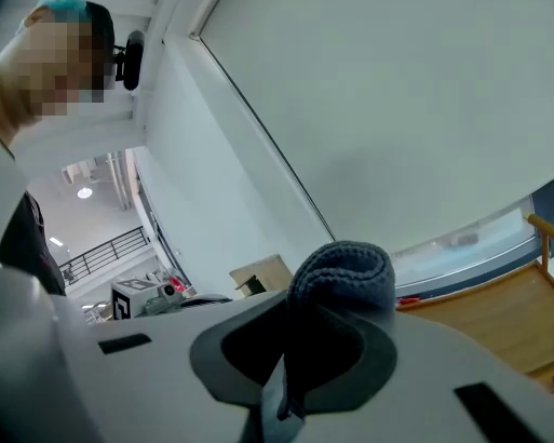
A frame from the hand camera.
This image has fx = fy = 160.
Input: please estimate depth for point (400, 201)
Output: around 481 mm
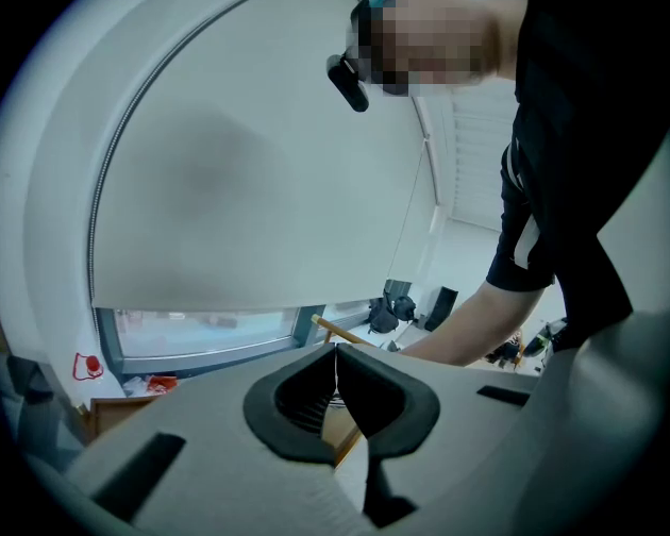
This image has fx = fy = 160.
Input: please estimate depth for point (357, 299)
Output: around 1164 mm
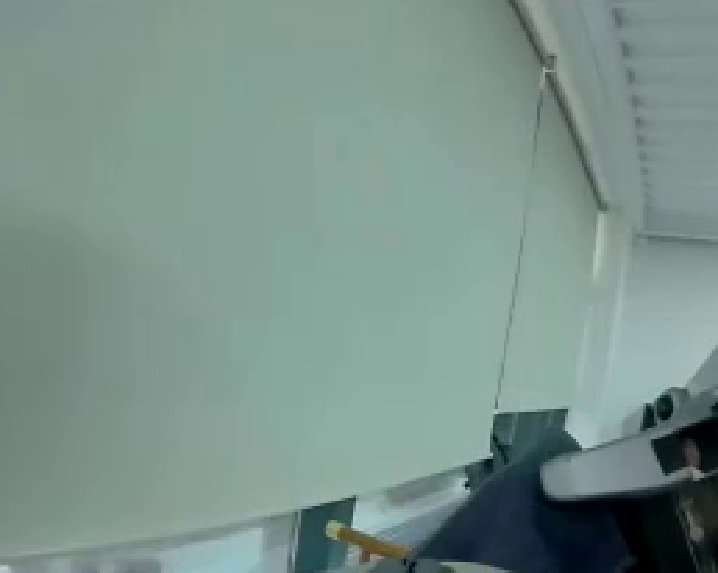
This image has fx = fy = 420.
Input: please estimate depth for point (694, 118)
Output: around 2507 mm
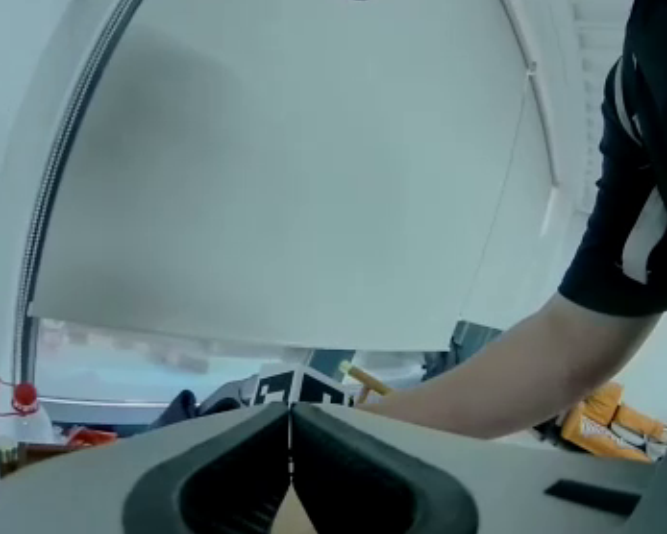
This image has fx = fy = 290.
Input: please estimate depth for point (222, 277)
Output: around 567 mm
